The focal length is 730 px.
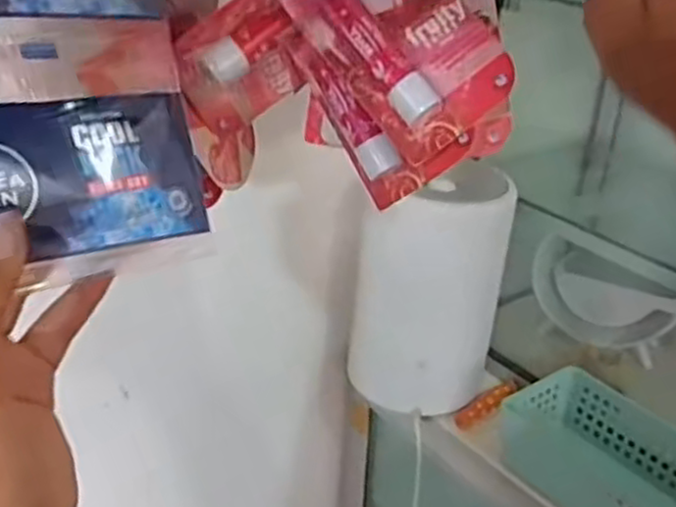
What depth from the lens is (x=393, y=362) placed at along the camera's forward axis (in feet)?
2.864

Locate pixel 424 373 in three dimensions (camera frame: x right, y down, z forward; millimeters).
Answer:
(102, 143, 856)

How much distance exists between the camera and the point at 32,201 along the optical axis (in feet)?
0.904

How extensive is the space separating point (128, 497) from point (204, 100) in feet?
2.619

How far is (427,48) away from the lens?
0.363m

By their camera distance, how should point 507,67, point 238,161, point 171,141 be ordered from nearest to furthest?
point 171,141 < point 507,67 < point 238,161

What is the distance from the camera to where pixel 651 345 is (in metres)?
0.991

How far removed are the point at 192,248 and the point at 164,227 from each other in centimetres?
56.3

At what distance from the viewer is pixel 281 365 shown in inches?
38.19

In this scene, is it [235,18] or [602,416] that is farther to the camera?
[602,416]

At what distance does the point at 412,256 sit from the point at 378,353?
149 millimetres

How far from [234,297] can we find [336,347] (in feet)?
0.567

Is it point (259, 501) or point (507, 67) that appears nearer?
point (507, 67)

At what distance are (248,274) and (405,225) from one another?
215mm

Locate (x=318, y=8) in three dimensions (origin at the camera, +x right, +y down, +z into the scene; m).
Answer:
(-0.009, -0.115, 0.353)

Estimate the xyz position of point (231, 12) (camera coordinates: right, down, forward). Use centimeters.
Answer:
(-5.3, -11.9, 37.5)

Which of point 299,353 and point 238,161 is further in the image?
point 299,353

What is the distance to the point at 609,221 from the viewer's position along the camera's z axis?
113.8 cm

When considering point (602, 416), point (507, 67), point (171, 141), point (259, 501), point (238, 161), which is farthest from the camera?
point (259, 501)

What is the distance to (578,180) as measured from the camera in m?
1.144

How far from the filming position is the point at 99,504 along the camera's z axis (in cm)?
103.6

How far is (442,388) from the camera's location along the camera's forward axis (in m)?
0.870

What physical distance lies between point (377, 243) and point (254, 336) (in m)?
0.221
